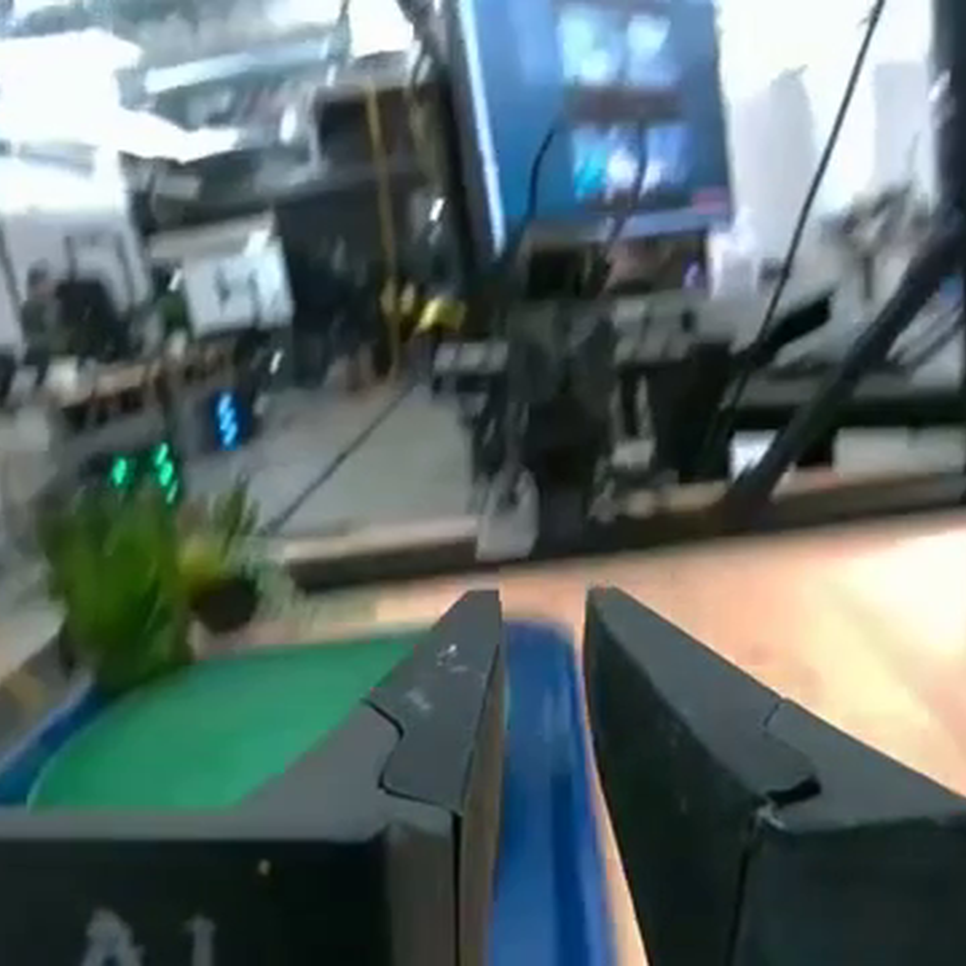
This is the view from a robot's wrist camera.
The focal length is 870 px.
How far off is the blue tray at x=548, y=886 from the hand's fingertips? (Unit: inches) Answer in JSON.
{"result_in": 11.7}

